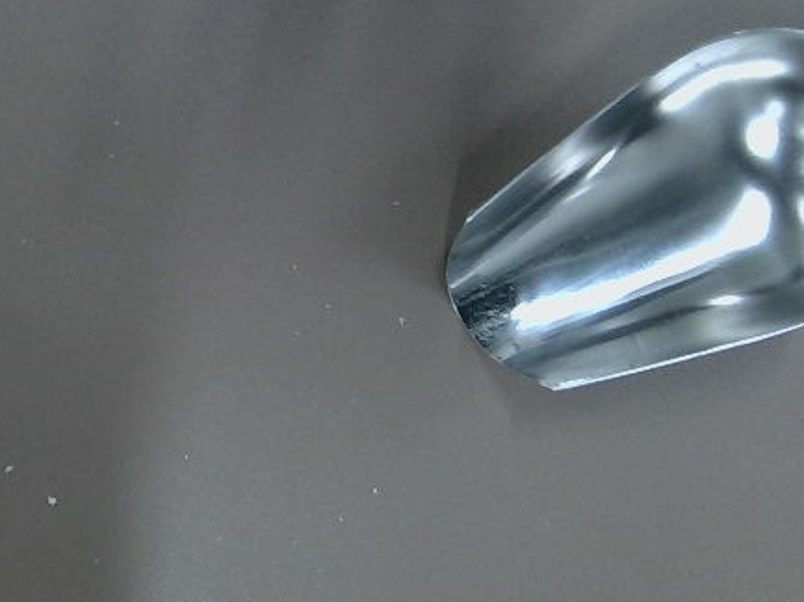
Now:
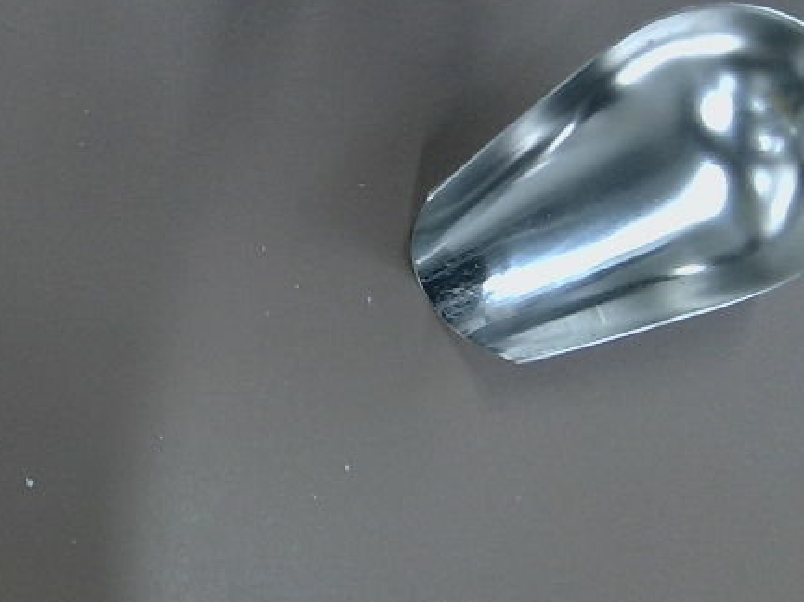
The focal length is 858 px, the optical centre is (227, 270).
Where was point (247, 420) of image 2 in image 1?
[275, 442]
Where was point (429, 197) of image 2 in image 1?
[468, 219]
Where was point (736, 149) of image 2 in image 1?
[780, 176]
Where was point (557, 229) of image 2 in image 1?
[597, 255]
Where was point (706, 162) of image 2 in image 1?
[749, 189]
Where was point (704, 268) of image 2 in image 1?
[747, 297]
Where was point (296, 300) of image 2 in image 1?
[327, 320]
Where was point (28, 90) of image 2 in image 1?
[58, 100]
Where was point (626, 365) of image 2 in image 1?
[661, 392]
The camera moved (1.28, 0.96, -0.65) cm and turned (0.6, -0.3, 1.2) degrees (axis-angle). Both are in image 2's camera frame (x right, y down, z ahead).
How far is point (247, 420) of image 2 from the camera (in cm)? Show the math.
In image 1: (275, 442)
Lens distortion: small
With the camera's turn undone = (275, 442) rotated by (-0.6, 0.3, -1.2) degrees = (283, 450)
Disparity in x = 283 - 247 = 36 px
Pixels from centre = 283 - 227 = 56 px
Depth = (focal length · move right - pixels from centre · move ahead) / disparity = (858 · 1.28 - 56 · (-0.65)) / 36 = (1098.24 - (-36.4)) / 36 = 1134.64 / 36 = 31.5 cm
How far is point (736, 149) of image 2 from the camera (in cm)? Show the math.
In image 1: (780, 176)
Lens distortion: small
With the camera's turn undone = (780, 176) rotated by (-0.6, 0.3, -1.2) degrees = (784, 173)
Disparity in x = 784 - 736 = 48 px
Pixels from centre = 784 - 227 = 557 px
Depth = (focal length · move right - pixels from centre · move ahead) / disparity = (858 · 1.28 - 557 · (-0.65)) / 48 = (1098.24 - (-362.05)) / 48 = 1460.29 / 48 = 30.4 cm
